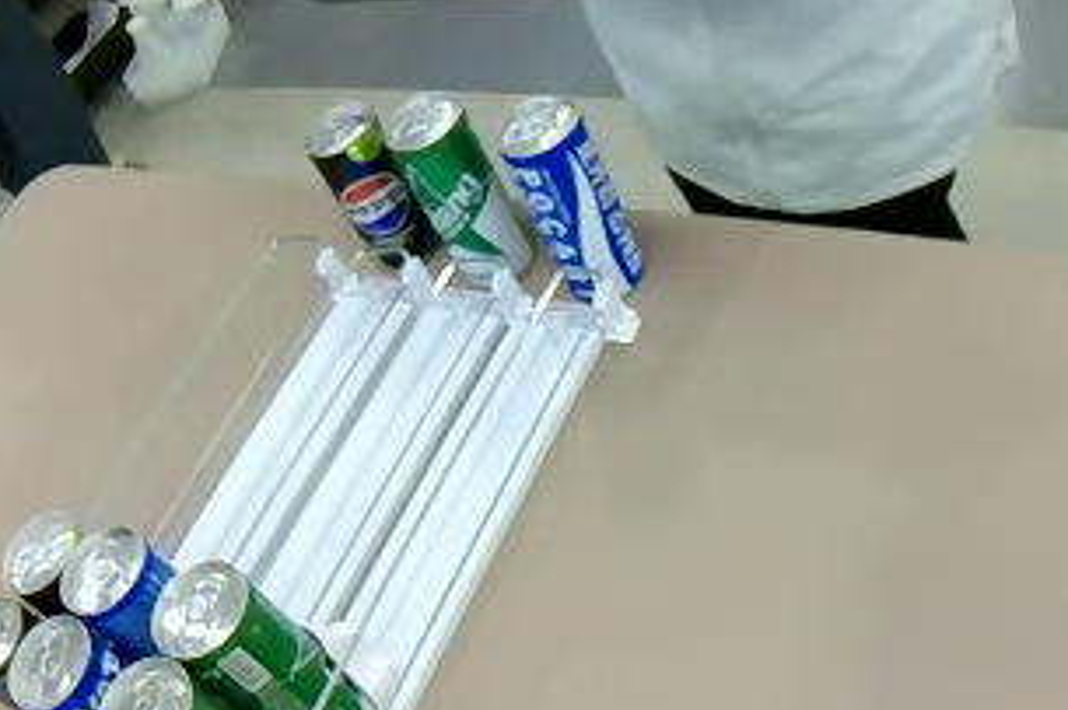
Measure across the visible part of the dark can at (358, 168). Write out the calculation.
True size ≈ 11.0 cm
Edge pixels: (330, 110), (402, 258)
Apparent size = √((402 - 330)² + (258 - 110)²) = 165 px
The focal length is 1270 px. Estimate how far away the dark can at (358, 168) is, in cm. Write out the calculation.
Depth = focal length · true size / apparent size = 1270 · 11.0 / 165 = 84.7 cm
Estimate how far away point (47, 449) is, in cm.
87.0
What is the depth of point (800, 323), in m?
0.74
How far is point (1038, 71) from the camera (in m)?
2.18
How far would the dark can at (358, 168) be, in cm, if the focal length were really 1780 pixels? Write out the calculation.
Depth = focal length · true size / apparent size = 1780 · 11.0 / 165 = 118.7 cm
